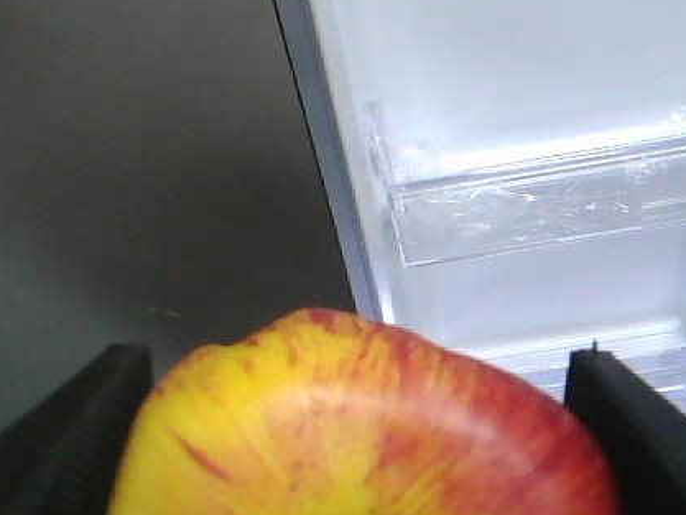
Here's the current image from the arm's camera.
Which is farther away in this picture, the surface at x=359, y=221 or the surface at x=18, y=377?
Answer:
the surface at x=18, y=377
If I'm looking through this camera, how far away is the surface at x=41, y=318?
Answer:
1446mm
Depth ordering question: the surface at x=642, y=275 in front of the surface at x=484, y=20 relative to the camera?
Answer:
no
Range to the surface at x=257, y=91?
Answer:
1731mm
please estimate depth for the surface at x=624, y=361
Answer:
751mm
